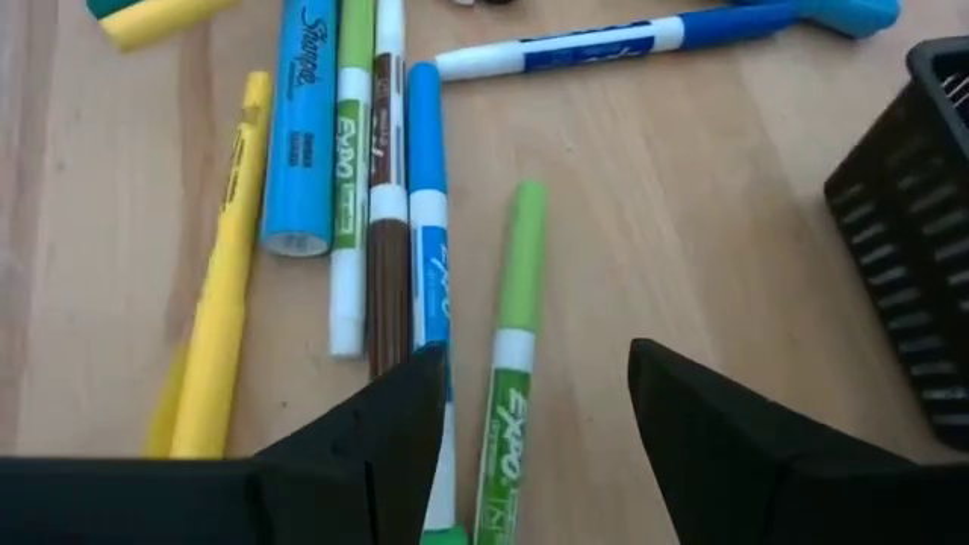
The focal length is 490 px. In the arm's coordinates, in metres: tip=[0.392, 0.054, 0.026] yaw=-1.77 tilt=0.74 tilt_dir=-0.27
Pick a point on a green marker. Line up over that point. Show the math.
Green marker: at (514, 348)
Spot straight below the gripper: (521, 374)
Offset right in the picture ≈ -0.002 m
Offset up in the picture ≈ 0.007 m
Picture right, in the arm's axes = (cos(yaw), sin(yaw)) = (cos(-1.77), sin(-1.77)) = (-0.198, -0.980)
Picture up, in the arm's axes = (-sin(yaw), cos(yaw)) = (0.980, -0.198)
Move = offset right × picture right + offset up × picture up = -0.002 × (-0.198, -0.980) + 0.007 × (0.980, -0.198) = (0.007, 0.001) m
Goal = tip + move = (0.392, 0.054) + (0.007, 0.001) = (0.399, 0.055) m
Length of the move = √(0.007² + 0.001²) = 0.007 m
Lined up before the move (within 0.02 m)? 0.007 < 0.02, so yes
